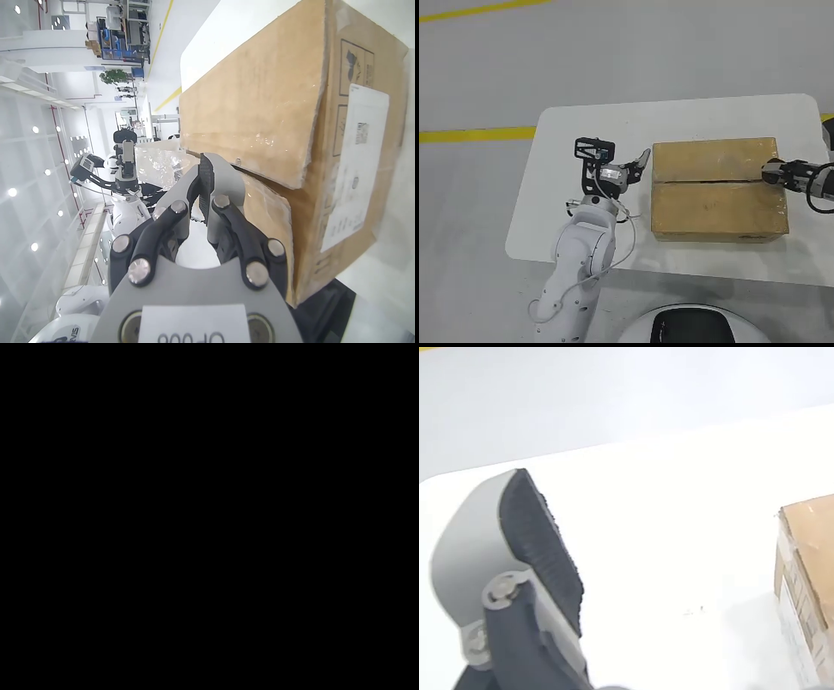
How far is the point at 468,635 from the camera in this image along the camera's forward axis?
9.2cm

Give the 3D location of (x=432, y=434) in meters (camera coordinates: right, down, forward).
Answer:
(-0.811, -0.357, 1.702)

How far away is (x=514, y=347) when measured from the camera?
1963 mm

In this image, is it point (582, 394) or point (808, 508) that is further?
point (582, 394)

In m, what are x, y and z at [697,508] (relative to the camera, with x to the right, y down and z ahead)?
(0.091, -0.012, 0.462)

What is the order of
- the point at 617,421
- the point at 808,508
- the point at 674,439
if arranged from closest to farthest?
the point at 808,508 → the point at 674,439 → the point at 617,421

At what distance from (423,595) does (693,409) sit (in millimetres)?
1157

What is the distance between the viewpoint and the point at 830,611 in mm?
199

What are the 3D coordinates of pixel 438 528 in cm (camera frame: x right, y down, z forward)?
(-25.0, 1.2, 56.0)

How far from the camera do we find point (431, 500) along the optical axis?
0.597 meters

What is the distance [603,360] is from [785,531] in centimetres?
167.9

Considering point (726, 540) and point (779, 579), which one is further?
point (726, 540)

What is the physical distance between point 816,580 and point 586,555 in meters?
0.309

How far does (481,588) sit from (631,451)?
470mm

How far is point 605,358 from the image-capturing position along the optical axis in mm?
1729

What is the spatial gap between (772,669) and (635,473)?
1.002ft

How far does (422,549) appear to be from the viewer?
547 mm

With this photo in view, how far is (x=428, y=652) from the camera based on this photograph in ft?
1.518

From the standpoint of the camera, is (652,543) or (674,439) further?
(674,439)

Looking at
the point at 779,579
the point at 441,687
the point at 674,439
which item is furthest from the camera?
the point at 674,439

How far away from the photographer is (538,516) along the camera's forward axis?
0.367ft

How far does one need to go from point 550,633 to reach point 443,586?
0.028m

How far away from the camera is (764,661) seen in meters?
0.346
